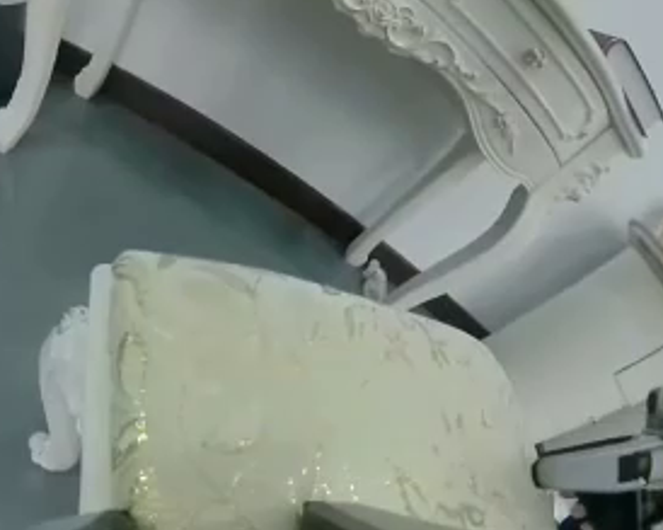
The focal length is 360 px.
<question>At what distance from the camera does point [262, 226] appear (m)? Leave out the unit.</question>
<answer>1.013</answer>
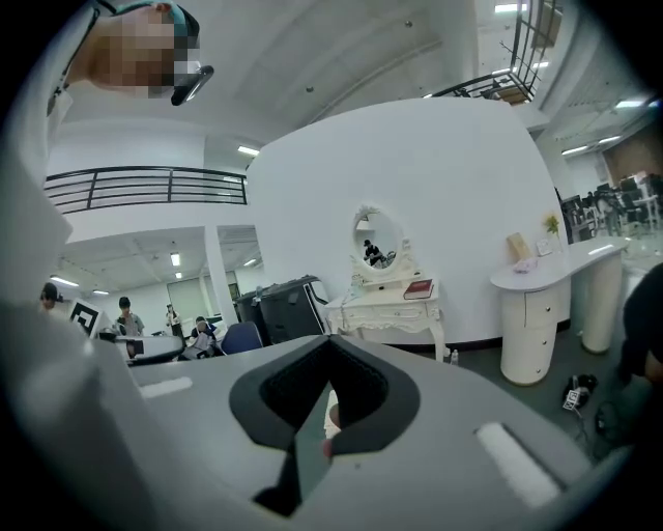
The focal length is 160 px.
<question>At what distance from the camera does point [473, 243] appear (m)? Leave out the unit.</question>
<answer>1.002</answer>
